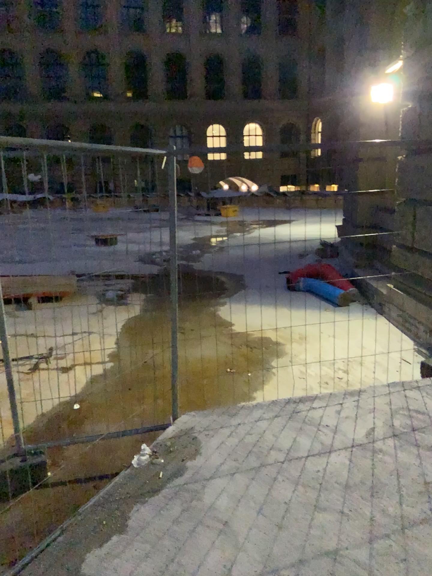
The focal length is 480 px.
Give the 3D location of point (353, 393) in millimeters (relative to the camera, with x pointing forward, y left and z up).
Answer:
(3271, -945, -766)

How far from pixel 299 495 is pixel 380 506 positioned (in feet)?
1.22

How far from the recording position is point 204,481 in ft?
8.09

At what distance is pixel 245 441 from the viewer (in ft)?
9.20

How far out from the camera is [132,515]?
2.26 m

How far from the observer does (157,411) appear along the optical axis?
313 cm

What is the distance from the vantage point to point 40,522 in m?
2.42

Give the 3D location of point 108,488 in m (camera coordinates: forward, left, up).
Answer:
(2.46, 0.55, -1.06)

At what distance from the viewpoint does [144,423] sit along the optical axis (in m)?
3.04

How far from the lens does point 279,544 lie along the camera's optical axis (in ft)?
6.72

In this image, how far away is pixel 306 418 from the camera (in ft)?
9.88

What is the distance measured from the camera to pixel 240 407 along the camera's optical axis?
321 centimetres

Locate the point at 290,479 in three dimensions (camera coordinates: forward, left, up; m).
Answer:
(2.44, -0.38, -1.01)

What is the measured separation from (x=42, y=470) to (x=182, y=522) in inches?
43.9
